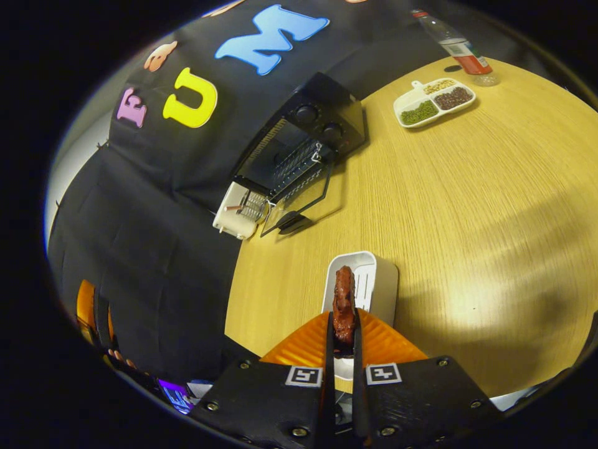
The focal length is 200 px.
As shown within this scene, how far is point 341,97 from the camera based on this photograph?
13.43 inches

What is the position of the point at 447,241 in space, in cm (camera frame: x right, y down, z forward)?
(13.4, 1.7, 14.5)

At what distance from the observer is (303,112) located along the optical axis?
0.933 ft

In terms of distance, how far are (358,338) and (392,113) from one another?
1.394ft

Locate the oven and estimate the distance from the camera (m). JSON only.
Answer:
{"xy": [304, 146], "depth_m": 0.501}

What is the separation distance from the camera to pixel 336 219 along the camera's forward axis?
1.037 ft

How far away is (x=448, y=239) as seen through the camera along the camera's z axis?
145 mm

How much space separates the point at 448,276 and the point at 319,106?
0.33 metres

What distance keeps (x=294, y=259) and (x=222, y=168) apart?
0.77 metres

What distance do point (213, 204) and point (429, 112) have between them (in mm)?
1193

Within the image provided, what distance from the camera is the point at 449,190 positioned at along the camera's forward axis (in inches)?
6.34

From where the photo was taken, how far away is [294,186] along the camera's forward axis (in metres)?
0.45

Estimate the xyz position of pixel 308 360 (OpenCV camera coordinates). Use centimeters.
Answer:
(0.0, 7.3, 7.5)

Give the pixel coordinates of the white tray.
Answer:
(369, 284)

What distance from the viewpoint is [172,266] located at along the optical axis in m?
1.13

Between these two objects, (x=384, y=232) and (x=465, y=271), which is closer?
(x=465, y=271)

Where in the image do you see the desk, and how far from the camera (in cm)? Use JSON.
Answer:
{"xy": [469, 206], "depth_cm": 13.6}

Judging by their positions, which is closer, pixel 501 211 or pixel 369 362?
pixel 369 362

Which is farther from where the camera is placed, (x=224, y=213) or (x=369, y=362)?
(x=224, y=213)

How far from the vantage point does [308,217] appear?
39.2 centimetres
